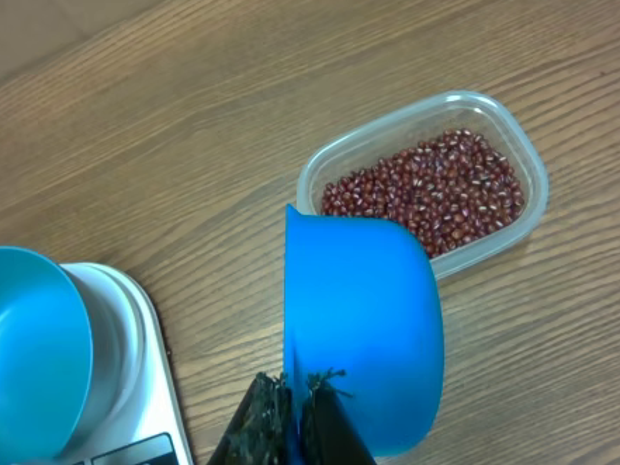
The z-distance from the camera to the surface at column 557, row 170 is 36.9 cm.
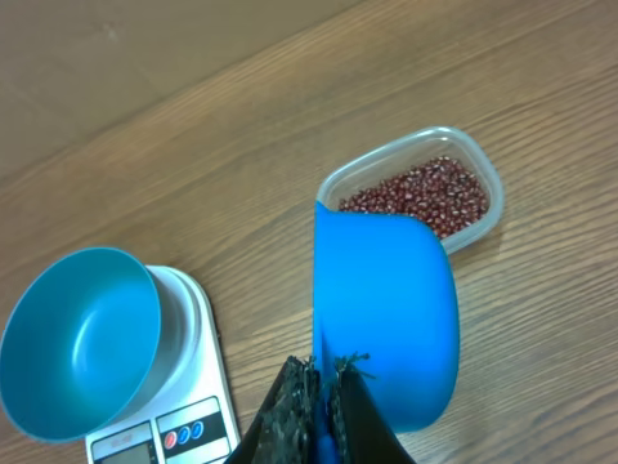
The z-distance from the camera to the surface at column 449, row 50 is 50.4 cm.
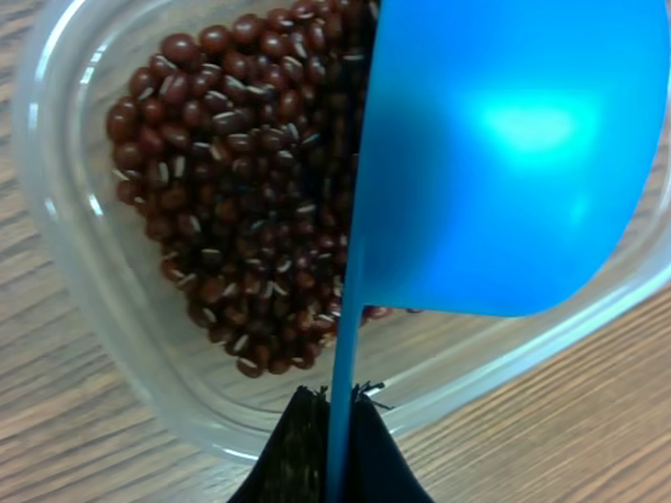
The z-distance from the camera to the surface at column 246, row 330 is 15.4 cm.
